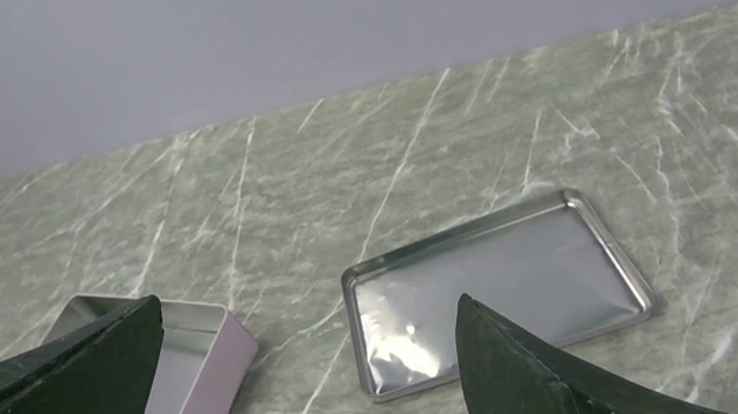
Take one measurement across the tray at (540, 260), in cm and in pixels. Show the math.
Real span ≈ 19.7 cm
Edge pixels: (352, 335), (621, 249)
Apparent span = √((621 - 352)² + (335 - 249)²) = 282 px
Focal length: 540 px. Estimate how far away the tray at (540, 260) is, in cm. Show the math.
Distance from the camera = focal length × real span / apparent span = 540 × 19.7 / 282 = 37.7 cm
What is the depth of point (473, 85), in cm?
54.4
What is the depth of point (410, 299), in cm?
40.4
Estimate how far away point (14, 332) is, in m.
0.581
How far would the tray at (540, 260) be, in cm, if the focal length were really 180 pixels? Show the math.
Distance from the camera = focal length × real span / apparent span = 180 × 19.7 / 282 = 12.6 cm
